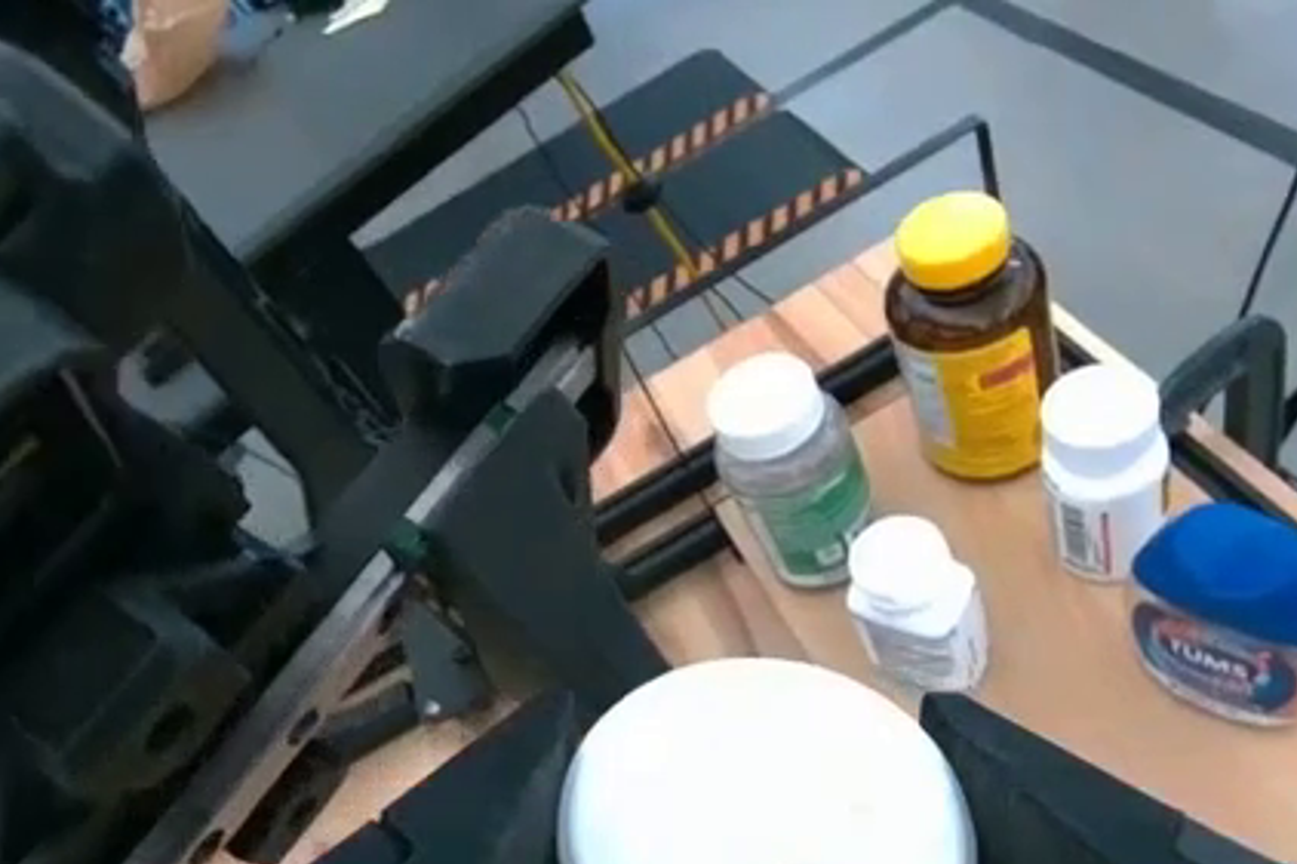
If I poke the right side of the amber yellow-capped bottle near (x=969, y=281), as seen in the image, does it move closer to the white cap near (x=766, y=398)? yes
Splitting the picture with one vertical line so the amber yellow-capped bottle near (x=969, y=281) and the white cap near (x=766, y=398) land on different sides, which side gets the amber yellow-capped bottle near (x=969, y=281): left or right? right
